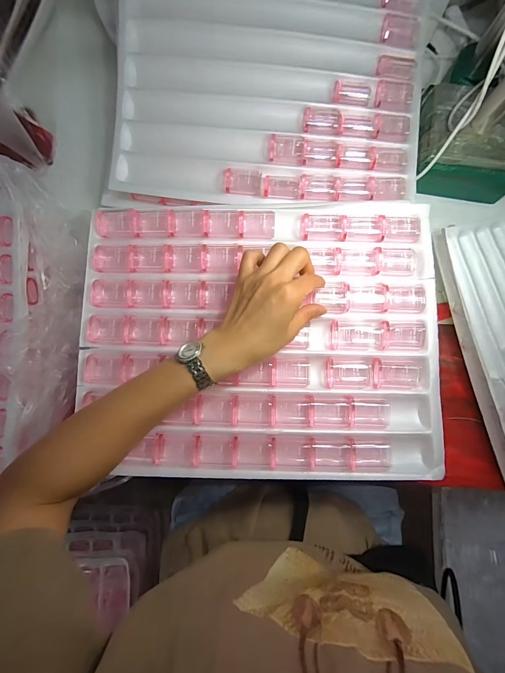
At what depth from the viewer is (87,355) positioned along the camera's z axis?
1.091 ft

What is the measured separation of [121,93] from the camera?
39.5 cm

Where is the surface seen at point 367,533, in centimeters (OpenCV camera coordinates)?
(14.8, 25.4, 38.8)

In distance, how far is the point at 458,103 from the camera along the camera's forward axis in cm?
37.2

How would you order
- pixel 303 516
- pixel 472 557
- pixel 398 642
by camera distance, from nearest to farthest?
pixel 398 642, pixel 303 516, pixel 472 557

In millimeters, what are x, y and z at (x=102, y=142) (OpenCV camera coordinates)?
(-224, -291, 450)

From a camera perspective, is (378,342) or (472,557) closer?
(378,342)

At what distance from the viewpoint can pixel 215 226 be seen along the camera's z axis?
34.8cm

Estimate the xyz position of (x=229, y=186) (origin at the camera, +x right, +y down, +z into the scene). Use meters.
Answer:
(-0.030, -0.197, 0.394)

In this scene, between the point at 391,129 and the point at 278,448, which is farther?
the point at 391,129

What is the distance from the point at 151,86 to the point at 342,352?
1.440 ft

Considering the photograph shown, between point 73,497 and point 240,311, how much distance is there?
0.682 ft

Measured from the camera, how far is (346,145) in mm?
383

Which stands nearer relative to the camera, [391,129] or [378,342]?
[378,342]

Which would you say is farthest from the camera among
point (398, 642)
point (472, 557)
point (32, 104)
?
point (472, 557)

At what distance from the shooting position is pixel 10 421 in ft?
1.065

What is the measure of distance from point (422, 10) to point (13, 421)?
2.316 feet

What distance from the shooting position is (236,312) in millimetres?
283

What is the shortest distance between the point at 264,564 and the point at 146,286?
307 mm

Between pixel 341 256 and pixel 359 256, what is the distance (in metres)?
0.020

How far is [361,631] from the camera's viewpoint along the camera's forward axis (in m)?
0.218

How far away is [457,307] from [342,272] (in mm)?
154

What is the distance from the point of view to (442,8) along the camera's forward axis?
1.384ft
